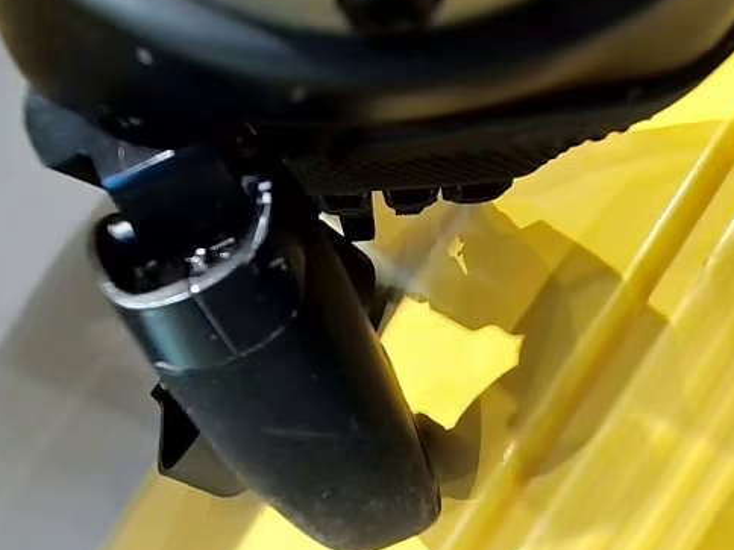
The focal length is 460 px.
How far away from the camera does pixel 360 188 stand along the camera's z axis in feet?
0.241

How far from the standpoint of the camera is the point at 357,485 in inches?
3.00

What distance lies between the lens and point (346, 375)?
67mm

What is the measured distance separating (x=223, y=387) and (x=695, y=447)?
0.325 ft

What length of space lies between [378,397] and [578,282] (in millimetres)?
63

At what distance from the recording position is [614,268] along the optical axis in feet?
0.342

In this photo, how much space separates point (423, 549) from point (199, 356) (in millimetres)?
73

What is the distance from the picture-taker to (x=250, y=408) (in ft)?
0.213

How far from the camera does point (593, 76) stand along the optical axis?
0.055 m

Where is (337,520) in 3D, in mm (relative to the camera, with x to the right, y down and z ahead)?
(-5, 45, 80)

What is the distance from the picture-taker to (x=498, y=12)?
0.158 ft

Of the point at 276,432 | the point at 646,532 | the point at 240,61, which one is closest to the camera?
the point at 240,61

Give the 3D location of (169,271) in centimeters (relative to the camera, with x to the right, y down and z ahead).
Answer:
(-2.7, 0.0, 6.1)

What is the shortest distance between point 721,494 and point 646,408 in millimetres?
32

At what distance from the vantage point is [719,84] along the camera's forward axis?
0.362 feet

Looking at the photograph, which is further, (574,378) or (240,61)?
(574,378)

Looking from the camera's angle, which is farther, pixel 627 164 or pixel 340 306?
pixel 627 164

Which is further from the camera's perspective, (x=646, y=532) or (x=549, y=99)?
(x=646, y=532)

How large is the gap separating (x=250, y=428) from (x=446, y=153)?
0.049 metres

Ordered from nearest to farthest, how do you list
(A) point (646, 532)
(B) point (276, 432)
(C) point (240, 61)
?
1. (C) point (240, 61)
2. (B) point (276, 432)
3. (A) point (646, 532)

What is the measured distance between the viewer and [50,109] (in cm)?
5.8

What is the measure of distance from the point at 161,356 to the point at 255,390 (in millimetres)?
13

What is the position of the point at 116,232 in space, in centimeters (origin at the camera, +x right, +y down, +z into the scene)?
(-3.3, -0.6, 6.1)
